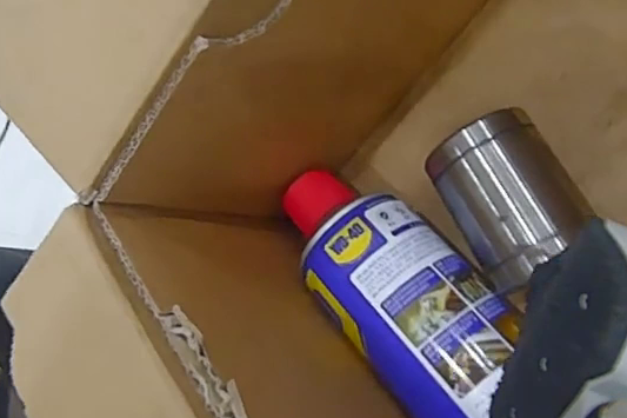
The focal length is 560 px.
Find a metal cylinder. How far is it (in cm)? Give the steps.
Pixel: (500, 181)
Edge pixels: (461, 230), (560, 164)
Apparent size = √((560 − 461)² + (230 − 164)²) = 119 px
Real size ≈ 4.9 cm
Depth = focal length × real size ÷ apparent size = 560 × 4.9 ÷ 119 = 23.1 cm
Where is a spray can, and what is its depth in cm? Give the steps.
Pixel: (406, 298)
Edge pixels: (372, 365), (481, 278)
Apparent size = √((481 − 372)² + (365 − 278)²) = 139 px
Real size ≈ 6.2 cm
Depth = focal length × real size ÷ apparent size = 560 × 6.2 ÷ 139 = 25.0 cm
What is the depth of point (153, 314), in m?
0.21
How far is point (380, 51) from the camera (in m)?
0.27
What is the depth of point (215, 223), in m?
0.28
